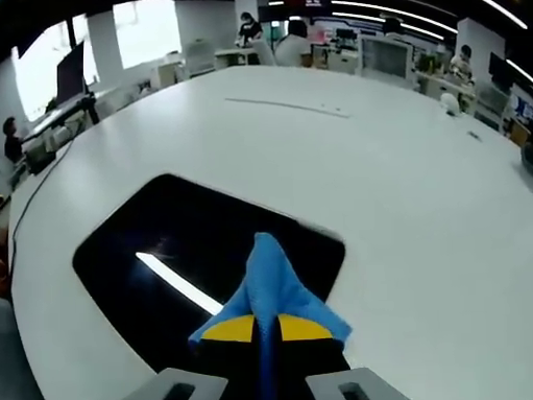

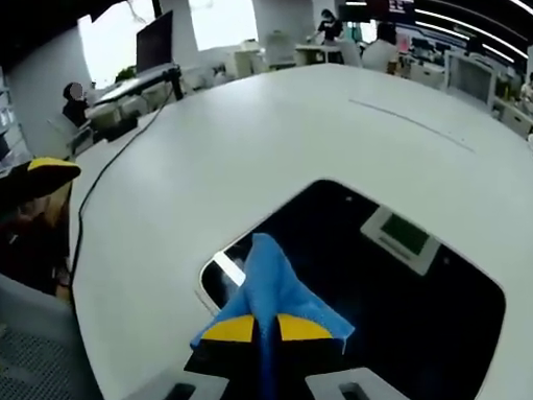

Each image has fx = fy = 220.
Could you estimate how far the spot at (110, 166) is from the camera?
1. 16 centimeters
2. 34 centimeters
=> 2
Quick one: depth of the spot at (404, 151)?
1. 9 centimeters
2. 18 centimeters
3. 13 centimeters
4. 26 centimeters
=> 4
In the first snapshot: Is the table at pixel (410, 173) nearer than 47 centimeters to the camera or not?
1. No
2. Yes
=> 2
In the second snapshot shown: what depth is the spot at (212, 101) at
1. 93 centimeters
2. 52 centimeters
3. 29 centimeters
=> 2
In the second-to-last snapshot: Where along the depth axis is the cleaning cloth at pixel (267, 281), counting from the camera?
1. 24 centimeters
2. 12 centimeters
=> 2
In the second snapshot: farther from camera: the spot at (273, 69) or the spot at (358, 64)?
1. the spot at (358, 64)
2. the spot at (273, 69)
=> 2
